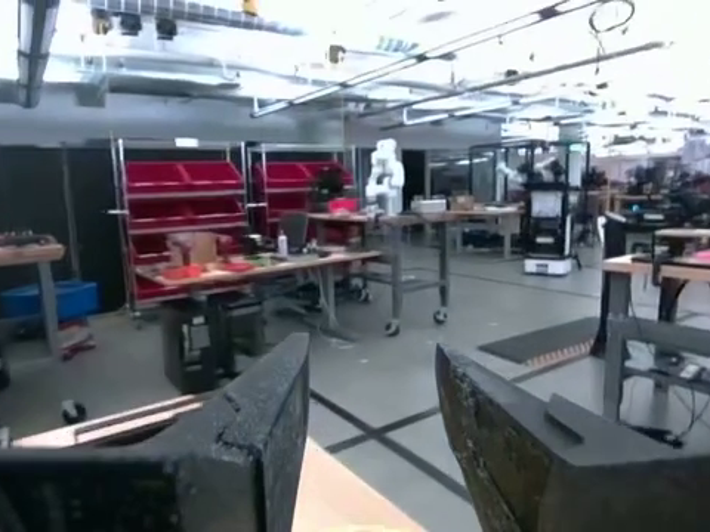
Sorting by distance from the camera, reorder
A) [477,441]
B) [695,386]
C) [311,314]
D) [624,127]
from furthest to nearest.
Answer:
[624,127] → [311,314] → [695,386] → [477,441]

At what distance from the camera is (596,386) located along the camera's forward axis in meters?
2.888

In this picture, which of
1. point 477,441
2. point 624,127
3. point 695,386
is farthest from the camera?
point 624,127

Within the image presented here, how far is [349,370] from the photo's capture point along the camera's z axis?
3.123 metres

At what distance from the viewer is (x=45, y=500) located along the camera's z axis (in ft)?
0.115

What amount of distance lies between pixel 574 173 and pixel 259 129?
360.3 centimetres

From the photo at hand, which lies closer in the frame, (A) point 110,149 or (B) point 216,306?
(B) point 216,306

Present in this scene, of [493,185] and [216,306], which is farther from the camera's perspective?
[493,185]

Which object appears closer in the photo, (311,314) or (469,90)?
(311,314)

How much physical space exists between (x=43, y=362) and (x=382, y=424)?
6.136 ft

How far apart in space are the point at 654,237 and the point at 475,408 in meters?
2.678

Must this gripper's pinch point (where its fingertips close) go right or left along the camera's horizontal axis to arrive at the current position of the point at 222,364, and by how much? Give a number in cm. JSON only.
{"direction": "left", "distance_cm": 83.8}

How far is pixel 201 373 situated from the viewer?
287.7cm

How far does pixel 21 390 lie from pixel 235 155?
2825 mm

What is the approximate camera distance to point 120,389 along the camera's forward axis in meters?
2.797

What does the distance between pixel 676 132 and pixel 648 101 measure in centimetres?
44.0

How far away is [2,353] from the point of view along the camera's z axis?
441mm

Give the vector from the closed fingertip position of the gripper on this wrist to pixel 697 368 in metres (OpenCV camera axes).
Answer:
(1.647, 0.478, 2.312)

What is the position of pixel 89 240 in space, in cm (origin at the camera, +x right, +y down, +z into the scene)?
(-238.7, -23.3, 412.1)

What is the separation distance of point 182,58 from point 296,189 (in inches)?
65.07

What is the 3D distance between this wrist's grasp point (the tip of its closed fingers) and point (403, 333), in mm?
3766

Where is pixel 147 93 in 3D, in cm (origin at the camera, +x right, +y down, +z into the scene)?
(-218.5, -181.0, 486.6)

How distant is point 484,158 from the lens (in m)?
5.731

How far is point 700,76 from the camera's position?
16.895 ft

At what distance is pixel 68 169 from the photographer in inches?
159.29

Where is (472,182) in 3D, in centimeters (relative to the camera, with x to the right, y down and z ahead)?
(138.3, -99.3, 581.1)

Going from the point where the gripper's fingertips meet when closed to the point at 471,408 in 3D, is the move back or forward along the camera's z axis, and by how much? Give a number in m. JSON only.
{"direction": "back", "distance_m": 0.025}
